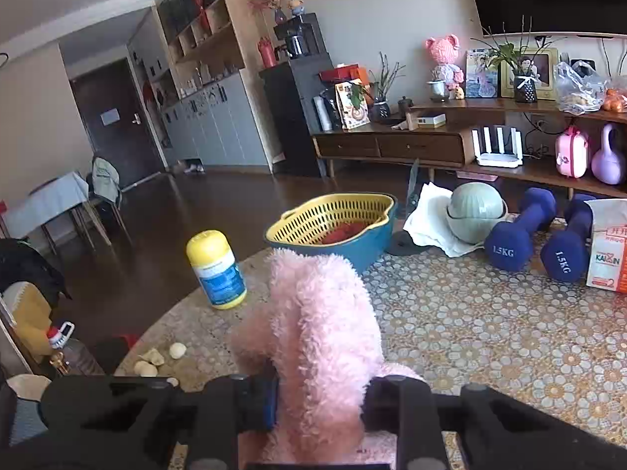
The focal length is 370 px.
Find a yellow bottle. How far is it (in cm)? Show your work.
Position in the image: (212, 258)
Edge pixels: (200, 232), (233, 307)
Apparent size = sqrt((233 - 200)^2 + (307 - 232)^2) = 82 px
True size ≈ 11.8 cm
Distance from the camera = focal length * true size / apparent size = 370 * 11.8 / 82 = 53.2 cm
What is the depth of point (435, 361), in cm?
35.2
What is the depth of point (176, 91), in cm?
391.1
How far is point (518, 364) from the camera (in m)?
0.314
